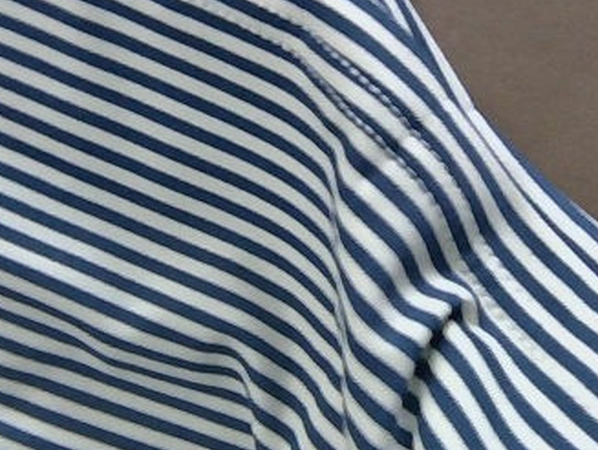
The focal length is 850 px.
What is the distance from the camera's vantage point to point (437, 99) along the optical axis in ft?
0.595

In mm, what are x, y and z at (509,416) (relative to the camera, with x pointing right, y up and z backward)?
(43, -39, -168)

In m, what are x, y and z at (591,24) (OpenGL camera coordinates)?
(0.067, 0.046, -0.188)

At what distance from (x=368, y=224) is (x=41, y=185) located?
8.1 cm

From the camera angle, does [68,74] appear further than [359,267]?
Yes

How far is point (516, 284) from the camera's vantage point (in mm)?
181

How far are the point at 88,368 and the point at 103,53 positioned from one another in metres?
0.074

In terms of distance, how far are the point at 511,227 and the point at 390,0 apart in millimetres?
58

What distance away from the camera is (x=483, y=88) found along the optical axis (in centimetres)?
19.1

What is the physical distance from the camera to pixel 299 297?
0.198m

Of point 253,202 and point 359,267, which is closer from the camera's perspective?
point 359,267

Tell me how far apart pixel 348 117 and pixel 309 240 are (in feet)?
0.099

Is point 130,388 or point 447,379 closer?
point 447,379

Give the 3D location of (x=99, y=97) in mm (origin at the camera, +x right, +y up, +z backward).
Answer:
(-46, 30, -204)

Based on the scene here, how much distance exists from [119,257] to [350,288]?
5.8cm

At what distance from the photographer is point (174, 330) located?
0.199m

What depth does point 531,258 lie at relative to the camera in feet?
0.598

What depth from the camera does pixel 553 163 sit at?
19.1 cm

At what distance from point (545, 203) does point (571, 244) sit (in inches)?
0.42

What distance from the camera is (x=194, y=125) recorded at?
0.201 meters

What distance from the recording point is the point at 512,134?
192 mm
